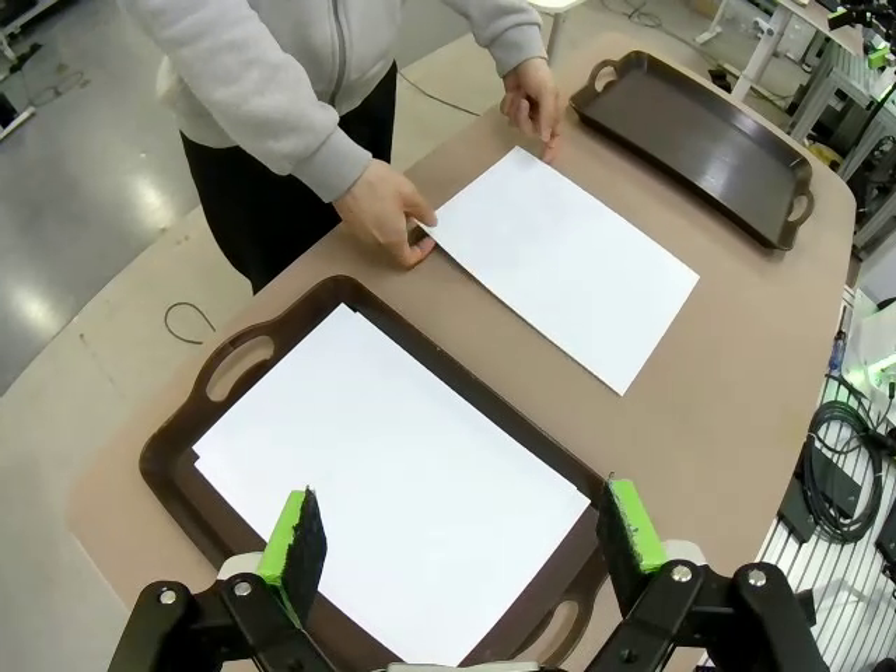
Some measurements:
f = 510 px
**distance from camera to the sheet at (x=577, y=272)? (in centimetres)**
56.3 cm

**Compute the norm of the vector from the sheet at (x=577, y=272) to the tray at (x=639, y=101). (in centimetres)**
39.1 cm

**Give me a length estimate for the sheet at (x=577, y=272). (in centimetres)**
29.2 cm

